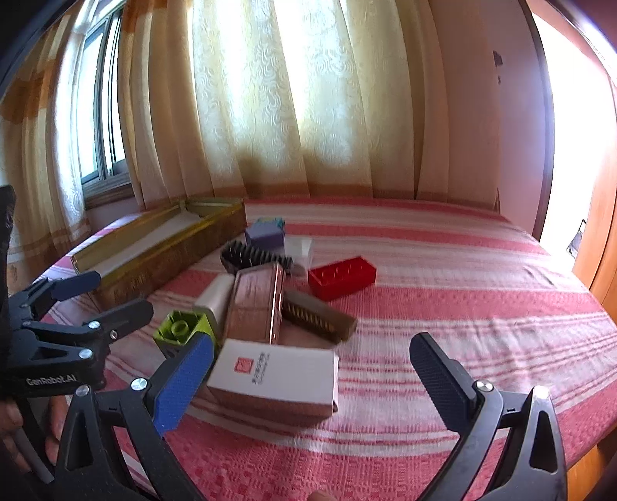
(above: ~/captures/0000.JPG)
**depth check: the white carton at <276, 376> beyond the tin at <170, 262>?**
no

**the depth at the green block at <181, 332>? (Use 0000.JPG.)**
14.5 cm

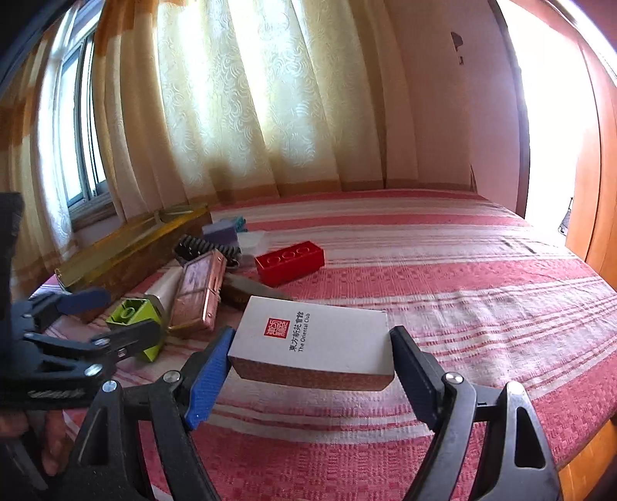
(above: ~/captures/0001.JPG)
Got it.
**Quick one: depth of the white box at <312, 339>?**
10.6 cm

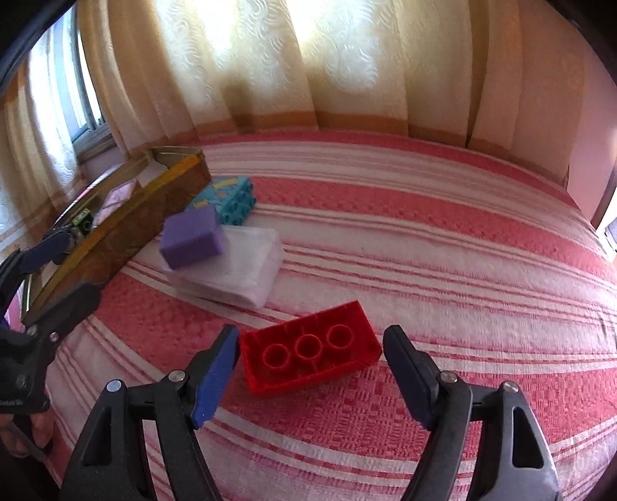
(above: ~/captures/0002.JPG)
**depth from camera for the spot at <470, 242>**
16.9 cm

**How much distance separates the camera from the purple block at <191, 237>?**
12.9 cm

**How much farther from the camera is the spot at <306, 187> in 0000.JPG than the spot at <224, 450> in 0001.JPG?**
46.0 cm

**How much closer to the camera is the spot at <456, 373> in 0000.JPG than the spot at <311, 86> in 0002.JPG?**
23.6 cm

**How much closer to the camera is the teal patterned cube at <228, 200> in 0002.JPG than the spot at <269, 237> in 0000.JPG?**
8.2 cm

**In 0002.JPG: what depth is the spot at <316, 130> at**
36.0 cm

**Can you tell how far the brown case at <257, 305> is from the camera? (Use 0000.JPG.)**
17.6 cm

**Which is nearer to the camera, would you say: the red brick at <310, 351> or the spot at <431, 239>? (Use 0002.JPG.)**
the red brick at <310, 351>

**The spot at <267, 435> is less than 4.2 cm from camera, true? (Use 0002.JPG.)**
no

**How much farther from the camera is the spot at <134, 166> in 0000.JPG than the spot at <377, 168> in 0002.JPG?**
29.6 cm

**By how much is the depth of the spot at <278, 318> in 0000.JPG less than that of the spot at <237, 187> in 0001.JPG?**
38.6 cm

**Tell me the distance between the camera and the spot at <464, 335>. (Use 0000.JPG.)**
17.2 cm

